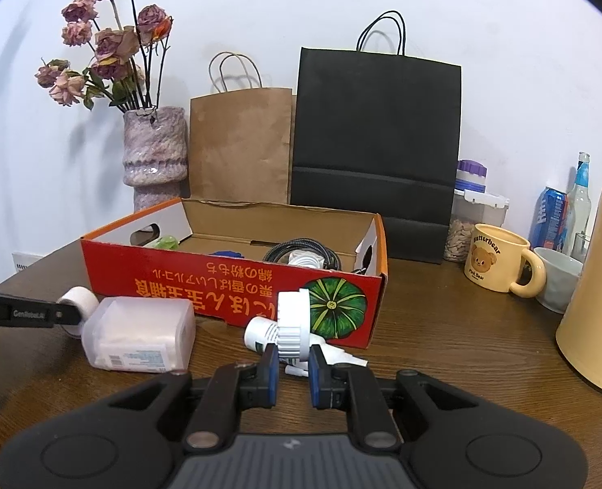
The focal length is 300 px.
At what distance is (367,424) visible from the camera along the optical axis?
0.058 metres

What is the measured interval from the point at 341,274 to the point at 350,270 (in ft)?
0.605

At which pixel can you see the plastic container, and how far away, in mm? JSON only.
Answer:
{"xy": [140, 340], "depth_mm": 184}

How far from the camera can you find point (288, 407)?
0.184 metres

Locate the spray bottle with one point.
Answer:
(262,336)

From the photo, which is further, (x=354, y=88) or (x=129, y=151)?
(x=129, y=151)

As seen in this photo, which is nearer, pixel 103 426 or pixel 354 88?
pixel 103 426

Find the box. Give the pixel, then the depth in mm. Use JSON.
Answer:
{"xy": [219, 287], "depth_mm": 257}

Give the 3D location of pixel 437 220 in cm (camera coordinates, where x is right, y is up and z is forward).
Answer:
(21.3, 4.2, 44.0)

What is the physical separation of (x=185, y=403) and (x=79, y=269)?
425 mm

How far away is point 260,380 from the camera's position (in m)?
0.089

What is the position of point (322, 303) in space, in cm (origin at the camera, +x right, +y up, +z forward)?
(1.8, -4.7, 24.0)

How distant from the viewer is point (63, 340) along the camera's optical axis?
8.58 inches

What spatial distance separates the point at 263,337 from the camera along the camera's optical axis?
0.223 metres

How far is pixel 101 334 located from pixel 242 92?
0.462 meters

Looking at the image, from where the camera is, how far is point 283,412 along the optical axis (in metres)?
0.180

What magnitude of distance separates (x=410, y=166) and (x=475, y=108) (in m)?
0.232

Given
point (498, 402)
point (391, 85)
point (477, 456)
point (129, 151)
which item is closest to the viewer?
point (477, 456)

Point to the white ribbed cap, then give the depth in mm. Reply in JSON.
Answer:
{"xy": [292, 324], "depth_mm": 128}

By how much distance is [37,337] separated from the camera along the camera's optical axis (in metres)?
0.214

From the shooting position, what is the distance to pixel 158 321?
0.670 ft

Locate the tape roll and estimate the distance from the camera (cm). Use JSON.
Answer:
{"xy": [77, 299], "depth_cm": 21.3}
